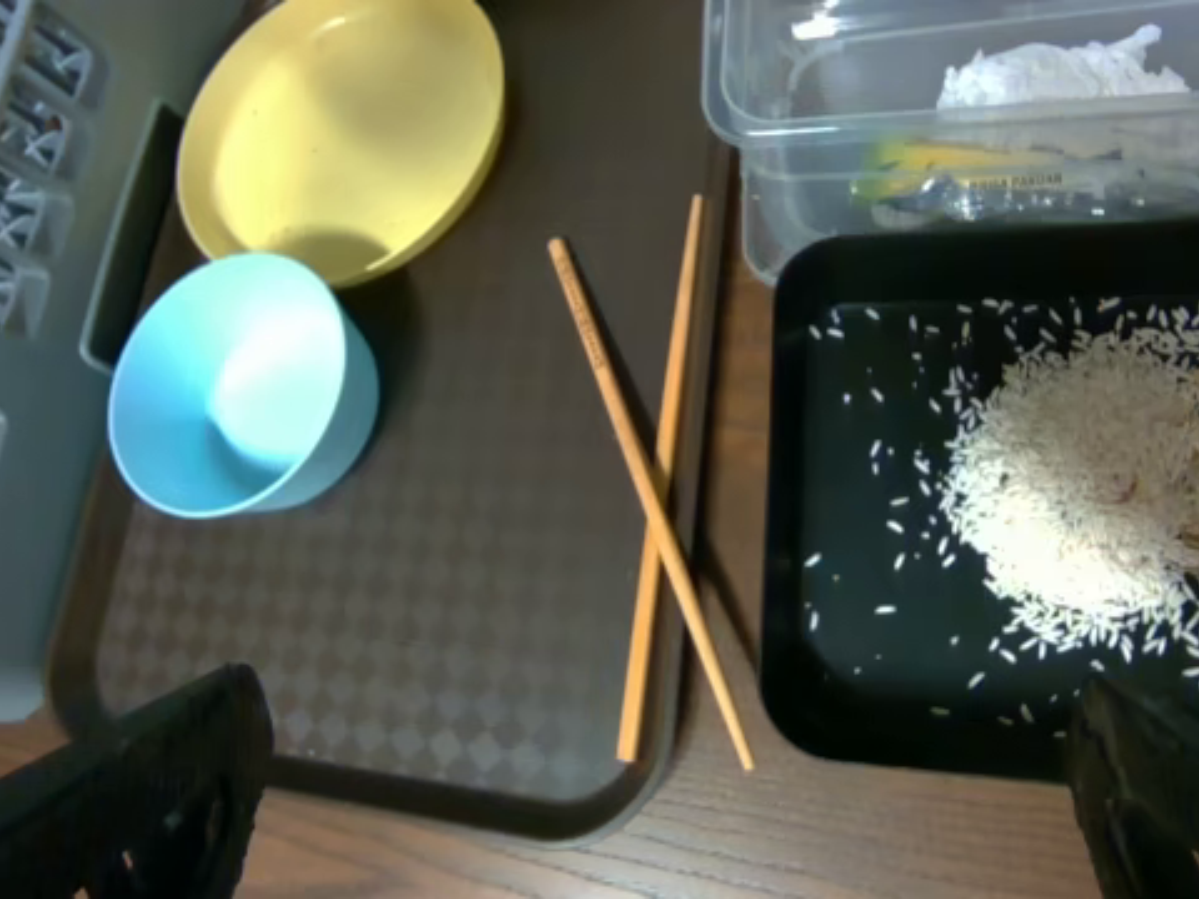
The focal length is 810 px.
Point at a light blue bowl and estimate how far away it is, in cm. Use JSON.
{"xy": [246, 388], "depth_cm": 39.5}
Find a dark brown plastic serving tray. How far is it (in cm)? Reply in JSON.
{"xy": [868, 673], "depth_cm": 29.8}
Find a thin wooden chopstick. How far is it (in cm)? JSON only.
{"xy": [640, 465], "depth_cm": 33.1}
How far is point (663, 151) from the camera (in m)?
0.374
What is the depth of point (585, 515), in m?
0.339
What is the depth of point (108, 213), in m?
0.400
